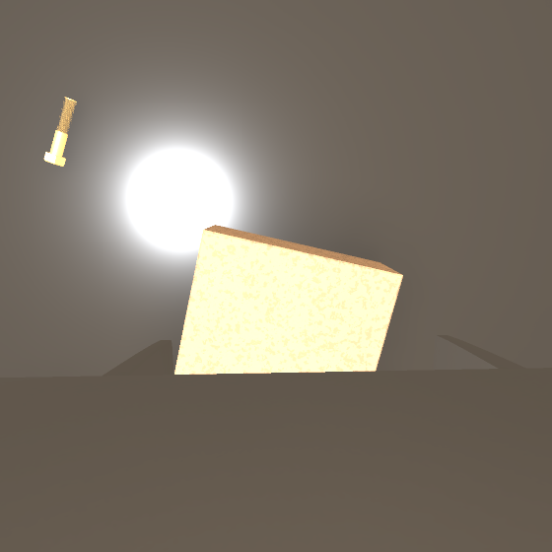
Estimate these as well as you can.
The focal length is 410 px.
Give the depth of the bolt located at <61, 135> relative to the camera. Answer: ~210 mm
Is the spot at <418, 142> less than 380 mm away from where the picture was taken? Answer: yes
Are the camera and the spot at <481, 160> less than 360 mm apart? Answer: yes
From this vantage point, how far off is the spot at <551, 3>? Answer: ~210 mm
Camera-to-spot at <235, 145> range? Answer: ~219 mm
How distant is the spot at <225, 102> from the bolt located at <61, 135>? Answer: ~86 mm
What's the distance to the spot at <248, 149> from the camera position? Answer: ~220 mm
